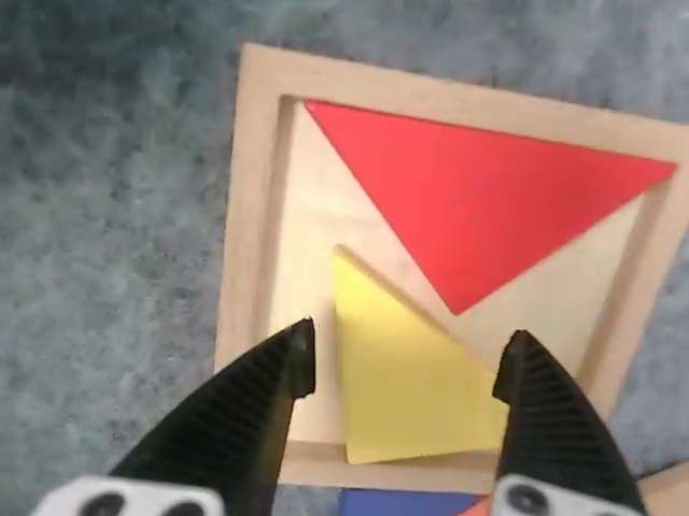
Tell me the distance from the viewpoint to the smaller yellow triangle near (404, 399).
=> About 5.7 in
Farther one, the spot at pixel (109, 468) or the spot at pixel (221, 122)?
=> The spot at pixel (109, 468)
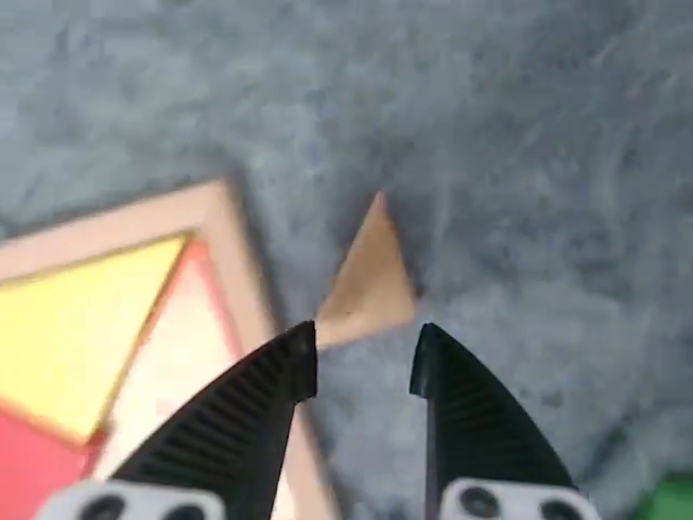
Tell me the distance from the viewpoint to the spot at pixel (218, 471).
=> About 3.1 in
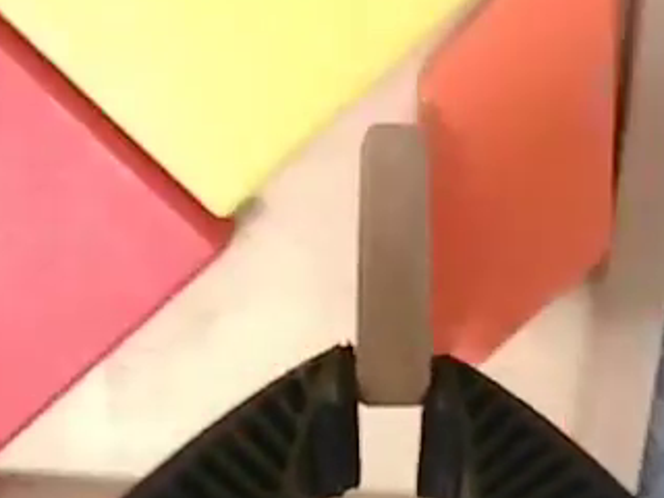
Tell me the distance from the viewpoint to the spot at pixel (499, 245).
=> About 5.1 in
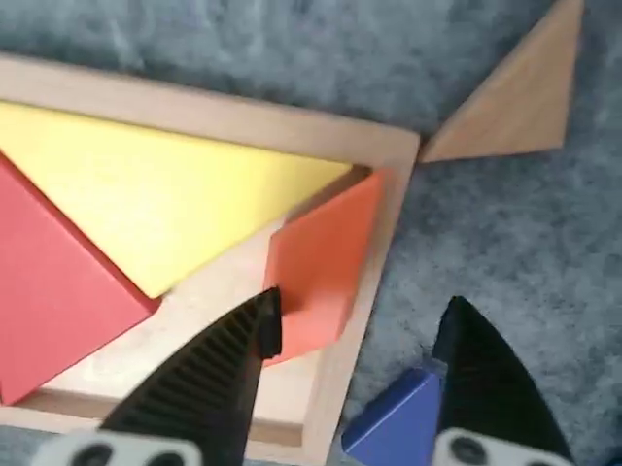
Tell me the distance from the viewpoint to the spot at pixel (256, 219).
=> About 4.5 in
